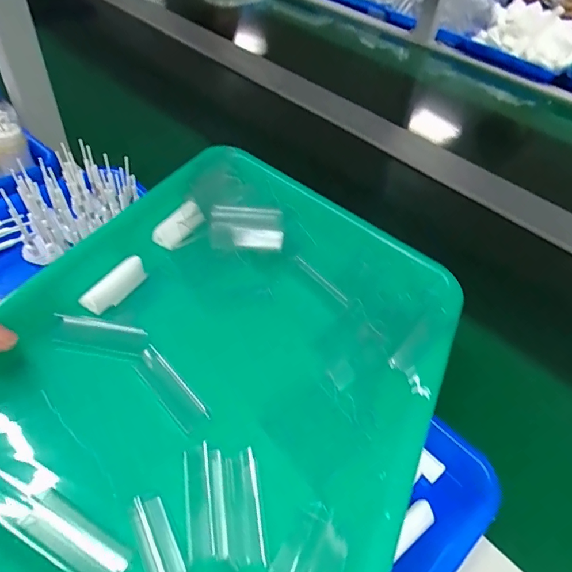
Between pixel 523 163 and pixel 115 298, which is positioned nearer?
pixel 115 298

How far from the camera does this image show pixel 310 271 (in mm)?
354

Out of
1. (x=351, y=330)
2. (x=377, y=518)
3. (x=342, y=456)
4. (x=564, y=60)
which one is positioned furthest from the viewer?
(x=564, y=60)

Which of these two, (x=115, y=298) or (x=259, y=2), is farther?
(x=259, y=2)

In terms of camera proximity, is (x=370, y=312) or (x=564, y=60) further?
(x=564, y=60)

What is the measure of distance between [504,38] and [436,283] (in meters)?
0.942

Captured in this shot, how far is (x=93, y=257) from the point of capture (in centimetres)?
29.8

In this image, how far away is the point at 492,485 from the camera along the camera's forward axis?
1.113ft

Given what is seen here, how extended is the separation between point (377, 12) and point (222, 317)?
114.8 centimetres

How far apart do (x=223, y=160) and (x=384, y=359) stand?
0.208 meters

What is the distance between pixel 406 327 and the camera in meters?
0.338

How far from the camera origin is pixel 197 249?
0.333m

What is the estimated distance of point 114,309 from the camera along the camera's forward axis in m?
0.289

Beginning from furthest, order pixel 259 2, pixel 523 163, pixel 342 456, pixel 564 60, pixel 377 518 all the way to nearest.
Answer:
1. pixel 259 2
2. pixel 523 163
3. pixel 564 60
4. pixel 342 456
5. pixel 377 518

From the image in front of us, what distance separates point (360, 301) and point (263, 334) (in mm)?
81

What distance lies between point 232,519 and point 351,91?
177.7 cm

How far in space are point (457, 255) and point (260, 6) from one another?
160.1 centimetres

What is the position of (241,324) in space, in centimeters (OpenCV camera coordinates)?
(-3.2, 2.8, 31.8)

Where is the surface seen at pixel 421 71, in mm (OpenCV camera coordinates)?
(370, -587, 1224)

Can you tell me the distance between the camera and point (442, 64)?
3.893ft

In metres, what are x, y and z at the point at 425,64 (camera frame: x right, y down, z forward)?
(0.376, -0.595, 1.208)

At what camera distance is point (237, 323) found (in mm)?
318

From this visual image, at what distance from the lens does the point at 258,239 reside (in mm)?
347
